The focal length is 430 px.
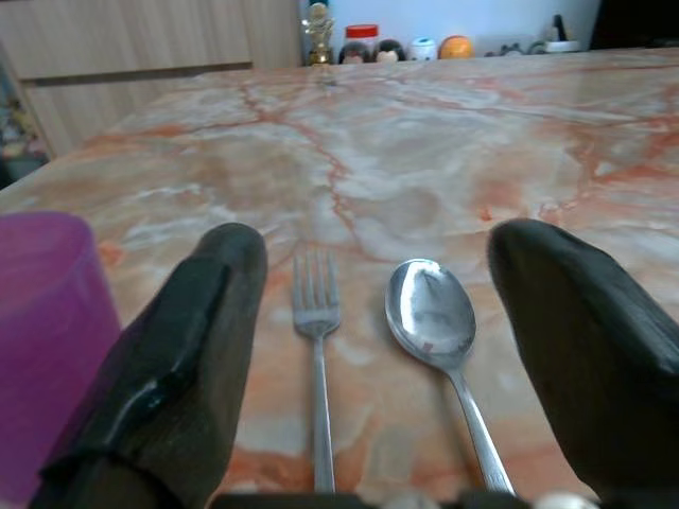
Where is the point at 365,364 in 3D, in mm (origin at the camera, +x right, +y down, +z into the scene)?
(12, 52, 186)

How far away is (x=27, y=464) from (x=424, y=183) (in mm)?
288

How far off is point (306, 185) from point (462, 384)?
223 mm

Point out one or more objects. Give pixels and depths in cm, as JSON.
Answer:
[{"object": "fork", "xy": [315, 349], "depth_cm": 19.1}]

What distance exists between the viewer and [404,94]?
0.577 meters

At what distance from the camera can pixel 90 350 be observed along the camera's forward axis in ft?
0.421

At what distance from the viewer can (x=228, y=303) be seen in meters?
0.070

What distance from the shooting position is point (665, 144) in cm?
36.8

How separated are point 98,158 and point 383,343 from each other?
1.303ft

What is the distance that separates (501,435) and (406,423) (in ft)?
0.111

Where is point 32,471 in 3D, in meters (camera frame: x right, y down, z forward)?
(-0.093, 0.069, 0.130)

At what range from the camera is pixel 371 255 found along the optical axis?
0.257 meters

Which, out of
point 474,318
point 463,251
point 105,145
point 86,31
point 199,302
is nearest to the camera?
point 199,302

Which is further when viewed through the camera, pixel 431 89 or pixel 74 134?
pixel 74 134

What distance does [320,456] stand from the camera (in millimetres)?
149

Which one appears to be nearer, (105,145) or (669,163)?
(669,163)

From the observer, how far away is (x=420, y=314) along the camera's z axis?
193mm

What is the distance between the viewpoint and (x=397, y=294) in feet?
0.651
